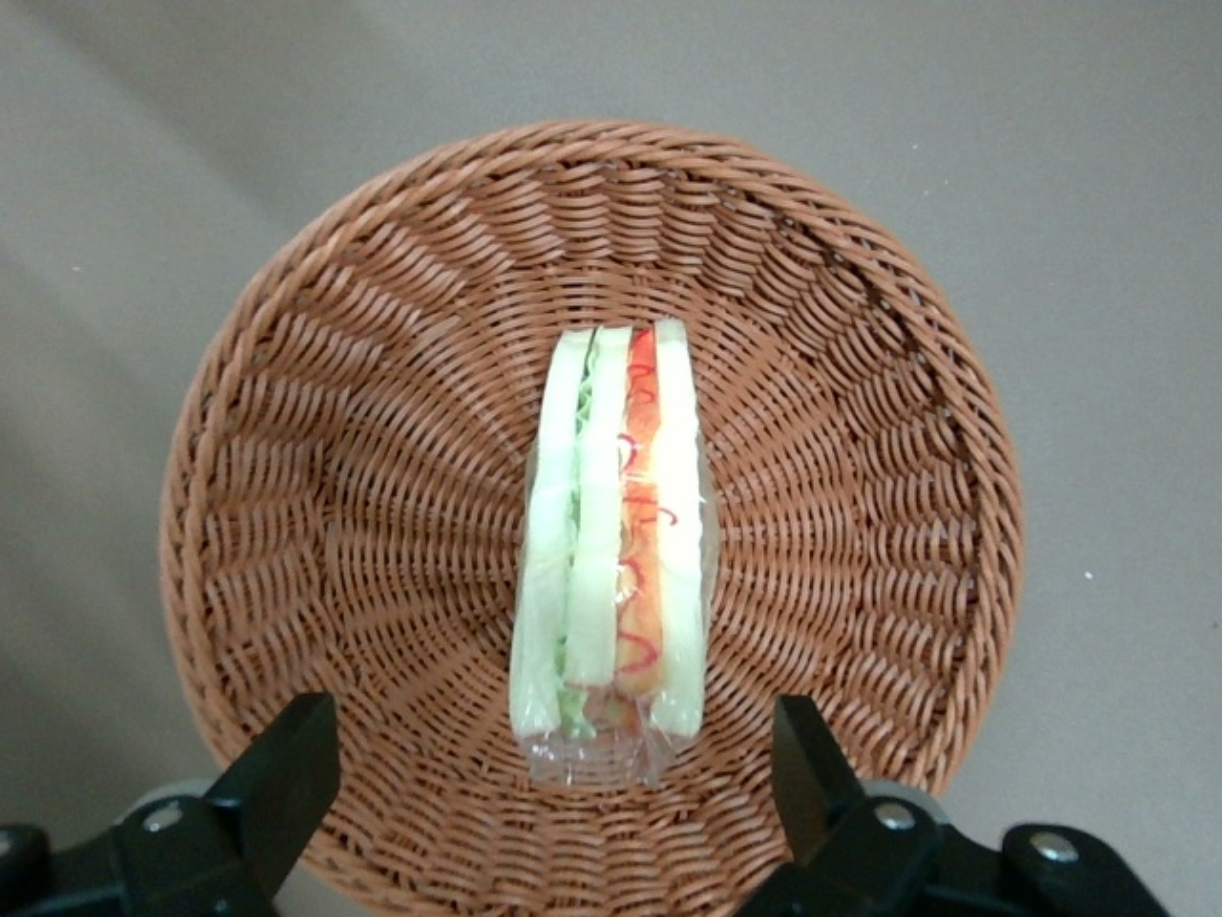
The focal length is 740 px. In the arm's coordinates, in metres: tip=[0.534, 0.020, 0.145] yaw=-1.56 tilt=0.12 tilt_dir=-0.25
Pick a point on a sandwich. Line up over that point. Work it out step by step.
Sandwich: pixel (615, 554)
Spot straight below the gripper: (563, 681)
Error right in the picture: about 0.013 m
Error up in the picture: about 0.026 m
Picture right, in the arm's axes = (cos(yaw), sin(yaw)) = (cos(-1.56), sin(-1.56)) = (0.011, -1.000)
Picture up, in the arm's axes = (-sin(yaw), cos(yaw)) = (1.000, 0.011)
Move = error right * picture right + error up * picture up = 0.013 * (0.011, -1.000) + 0.026 * (1.000, 0.011) = (0.026, -0.013) m
Goal = tip + move = (0.534, 0.020) + (0.026, -0.013) = (0.560, 0.007) m
Distance to move = sqrt(0.026^2 + (-0.013)^2) = 0.029 m
Lined up before the move (within 0.02 m)? 0.029 >= 0.02, so no
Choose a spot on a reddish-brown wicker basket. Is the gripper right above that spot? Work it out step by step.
Reddish-brown wicker basket: pixel (346, 480)
Spot straight below the gripper: (563, 681)
Error right in the picture: about -0.088 m
Error up in the picture: about 0.042 m
Picture right, in the arm's axes = (cos(yaw), sin(yaw)) = (cos(-1.56), sin(-1.56)) = (0.011, -1.000)
Picture up, in the arm's axes = (-sin(yaw), cos(yaw)) = (1.000, 0.011)
Move = error right * picture right + error up * picture up = -0.088 * (0.011, -1.000) + 0.042 * (1.000, 0.011) = (0.041, 0.088) m
Goal = tip + move = (0.534, 0.020) + (0.041, 0.088) = (0.575, 0.108) m
Distance to move = sqrt(0.041^2 + 0.088^2) = 0.097 m
Lined up (within 0.02 m)? 0.097 >= 0.02, so no
